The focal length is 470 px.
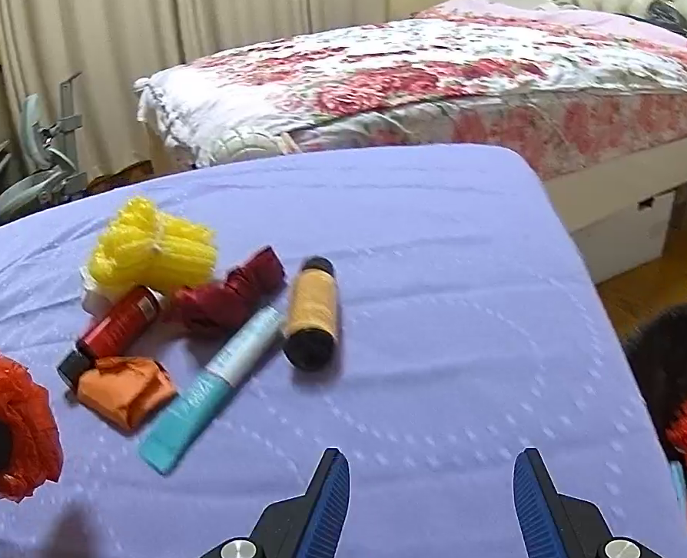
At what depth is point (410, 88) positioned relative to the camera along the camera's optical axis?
0.712 m

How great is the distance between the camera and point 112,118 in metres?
2.491

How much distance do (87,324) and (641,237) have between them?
1.373 m

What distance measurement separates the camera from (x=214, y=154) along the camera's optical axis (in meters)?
0.557

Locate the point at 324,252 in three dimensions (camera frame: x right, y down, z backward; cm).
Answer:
(-1.2, -1.7, -29.8)

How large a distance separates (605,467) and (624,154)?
1.074m

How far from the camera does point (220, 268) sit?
304 millimetres

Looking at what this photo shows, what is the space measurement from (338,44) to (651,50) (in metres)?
0.951

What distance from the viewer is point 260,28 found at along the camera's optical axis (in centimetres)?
264.6

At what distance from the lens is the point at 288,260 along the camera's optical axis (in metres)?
0.297

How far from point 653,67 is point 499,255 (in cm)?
112.6

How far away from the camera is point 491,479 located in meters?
0.149

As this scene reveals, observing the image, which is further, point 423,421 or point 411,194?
point 411,194

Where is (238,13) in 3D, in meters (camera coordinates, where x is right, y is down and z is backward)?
(-0.703, -1.623, -2.532)

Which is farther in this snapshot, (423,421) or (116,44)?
(116,44)

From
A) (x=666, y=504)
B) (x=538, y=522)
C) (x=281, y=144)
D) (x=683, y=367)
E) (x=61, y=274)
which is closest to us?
(x=538, y=522)

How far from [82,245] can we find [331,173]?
0.784 feet

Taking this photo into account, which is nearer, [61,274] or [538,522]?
[538,522]

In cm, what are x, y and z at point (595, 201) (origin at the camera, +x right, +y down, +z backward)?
(58.6, -20.1, -100.5)

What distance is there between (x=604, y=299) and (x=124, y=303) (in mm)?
1227

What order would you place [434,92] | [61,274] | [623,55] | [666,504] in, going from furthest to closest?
[623,55] > [434,92] > [61,274] > [666,504]

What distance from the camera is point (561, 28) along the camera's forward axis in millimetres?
1505

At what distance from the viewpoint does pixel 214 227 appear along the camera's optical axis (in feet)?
1.182
